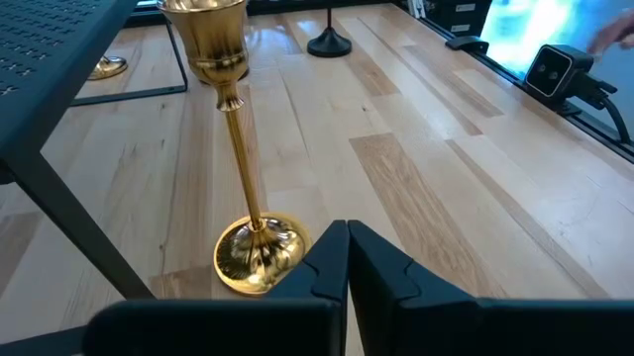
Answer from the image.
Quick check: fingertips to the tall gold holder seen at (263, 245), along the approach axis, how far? The tall gold holder seen at (263, 245): 0.085 metres.
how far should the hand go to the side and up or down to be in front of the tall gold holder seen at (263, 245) Roughly 0.047 metres to the left and 0.055 metres down.
